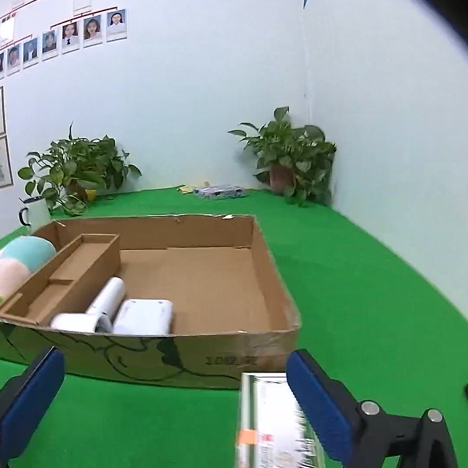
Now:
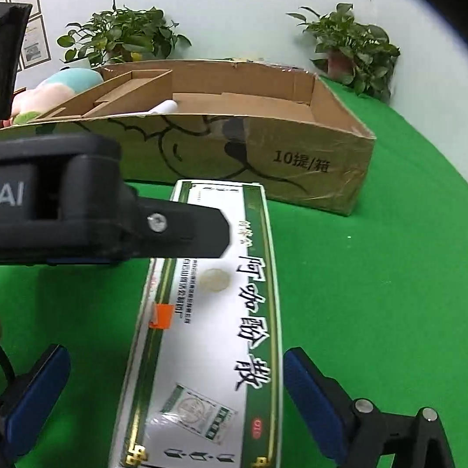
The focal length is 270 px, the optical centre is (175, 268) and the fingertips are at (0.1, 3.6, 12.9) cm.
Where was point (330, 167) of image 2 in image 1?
[258, 360]
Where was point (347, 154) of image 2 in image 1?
[272, 348]
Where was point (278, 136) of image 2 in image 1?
[206, 347]
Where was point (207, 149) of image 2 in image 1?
[147, 360]
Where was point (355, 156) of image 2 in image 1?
[280, 347]
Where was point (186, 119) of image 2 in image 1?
[125, 339]
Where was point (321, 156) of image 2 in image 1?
[248, 354]
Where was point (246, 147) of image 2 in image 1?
[180, 358]
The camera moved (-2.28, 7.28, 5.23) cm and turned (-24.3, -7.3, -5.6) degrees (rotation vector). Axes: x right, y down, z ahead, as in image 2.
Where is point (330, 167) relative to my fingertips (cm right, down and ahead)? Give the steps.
Same point in image 1: (258, 360)
Lens distortion: too large to triangulate
Estimated depth ~ 17.6 cm
Right of the camera ~ 12.1 cm
Down from the camera ~ -8.0 cm
From the fingertips = (right, down, depth) - fingertips = (12.1, -8.0, 17.6) - (0.1, 3.6, 12.9) = (12.0, -11.6, 4.7) cm
Is that point where the fingertips would close? no
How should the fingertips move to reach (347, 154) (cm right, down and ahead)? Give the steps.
Same point in image 1: (272, 348)
Lens distortion: too large to triangulate
Estimated depth ~ 16.1 cm
Right of the camera ~ 13.0 cm
Down from the camera ~ -8.7 cm
From the fingertips = (right, down, depth) - fingertips = (13.0, -8.7, 16.1) - (0.1, 3.6, 12.9) = (12.9, -12.3, 3.2) cm
Is that point where the fingertips would close? no
